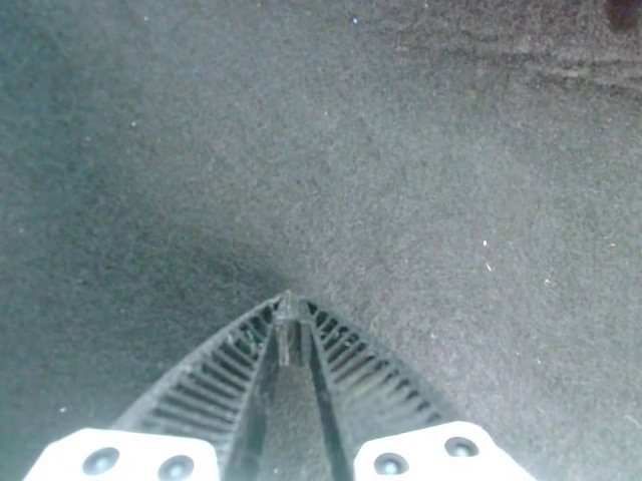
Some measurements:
Q1. Along the viewing direction, how far away is the point at (573, 105)?
Options: 0.037 metres | 0.167 metres | 0.017 metres | 0.079 metres
A1. 0.167 metres

Q2. What depth would a depth sensor at the camera report for the point at (600, 84)?
Options: 0.170 metres | 0.302 metres
A2. 0.170 metres

Q3. Tell me the distance from the viewpoint to the point at (371, 116).
Options: 0.424 metres | 0.095 metres | 0.258 metres | 0.157 metres
A3. 0.157 metres

Q4. Under 0.07 metres from the camera, the point at (446, 156)?
Options: No | Yes
A4. No

Q5. What's the distance from my viewpoint to the point at (371, 352)?
Options: 0.226 metres | 0.048 metres | 0.022 metres | 0.104 metres
A5. 0.104 metres

Q6. If I'm looking through this camera, how far away is the point at (295, 134)?
Options: 0.295 metres | 0.152 metres | 0.079 metres
A6. 0.152 metres

Q7. Is the separation between the point at (414, 295) and the camera under 0.29 metres?
Options: No | Yes
A7. Yes

Q8. Give an estimate of the distance between the point at (600, 84) and the point at (573, 105).
A8. 0.015 metres

